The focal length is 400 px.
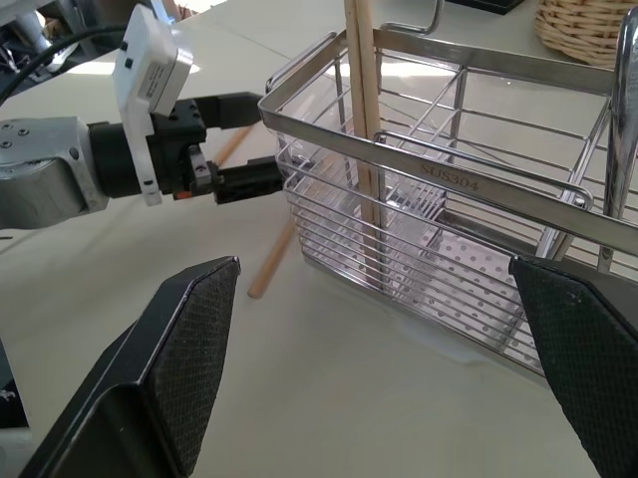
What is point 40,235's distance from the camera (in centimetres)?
34.0

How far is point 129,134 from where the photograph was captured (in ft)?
0.729

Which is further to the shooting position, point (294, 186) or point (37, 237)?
point (37, 237)

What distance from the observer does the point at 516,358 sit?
0.733 feet

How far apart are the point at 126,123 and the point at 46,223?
7.9cm

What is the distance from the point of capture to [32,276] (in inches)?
12.31

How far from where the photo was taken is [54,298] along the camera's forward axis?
0.297 metres

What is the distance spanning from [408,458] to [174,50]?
244 millimetres

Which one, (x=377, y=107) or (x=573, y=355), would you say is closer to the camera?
(x=573, y=355)

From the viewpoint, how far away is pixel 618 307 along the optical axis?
0.067 m

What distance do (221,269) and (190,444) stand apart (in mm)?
36

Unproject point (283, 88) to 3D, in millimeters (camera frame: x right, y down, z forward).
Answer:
(-14, -69, 180)

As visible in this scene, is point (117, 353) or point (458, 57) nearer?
point (117, 353)

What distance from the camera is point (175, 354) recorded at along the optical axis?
0.065m

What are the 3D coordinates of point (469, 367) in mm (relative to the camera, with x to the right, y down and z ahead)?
(91, 76, 231)

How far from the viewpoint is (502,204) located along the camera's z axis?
13.9 centimetres

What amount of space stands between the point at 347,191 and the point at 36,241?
28.6 cm

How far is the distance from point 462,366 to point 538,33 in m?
0.387

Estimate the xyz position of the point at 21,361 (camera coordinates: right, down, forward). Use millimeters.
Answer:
(-201, 84, 267)

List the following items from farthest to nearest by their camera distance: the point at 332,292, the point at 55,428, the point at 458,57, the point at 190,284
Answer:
the point at 332,292, the point at 458,57, the point at 190,284, the point at 55,428

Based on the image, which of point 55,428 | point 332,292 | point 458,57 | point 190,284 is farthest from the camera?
point 332,292

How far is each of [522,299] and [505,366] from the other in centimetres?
15.3

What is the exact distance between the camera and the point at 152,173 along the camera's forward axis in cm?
23.7
